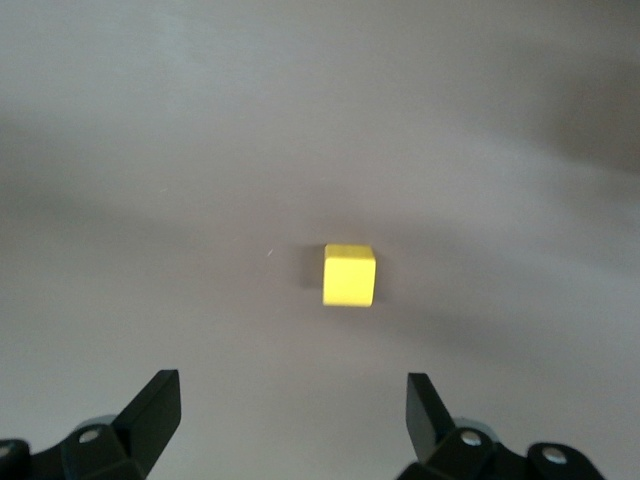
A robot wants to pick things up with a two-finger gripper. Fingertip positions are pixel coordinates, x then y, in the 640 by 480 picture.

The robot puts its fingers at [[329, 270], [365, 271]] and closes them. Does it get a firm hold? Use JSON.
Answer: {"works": false, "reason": "too_narrow"}

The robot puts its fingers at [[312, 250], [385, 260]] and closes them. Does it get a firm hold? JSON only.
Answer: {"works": true}

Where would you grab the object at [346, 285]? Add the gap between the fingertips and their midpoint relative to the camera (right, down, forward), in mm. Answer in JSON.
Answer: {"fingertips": [[314, 271], [380, 272]], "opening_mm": 70, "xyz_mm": [26, 32, 411]}

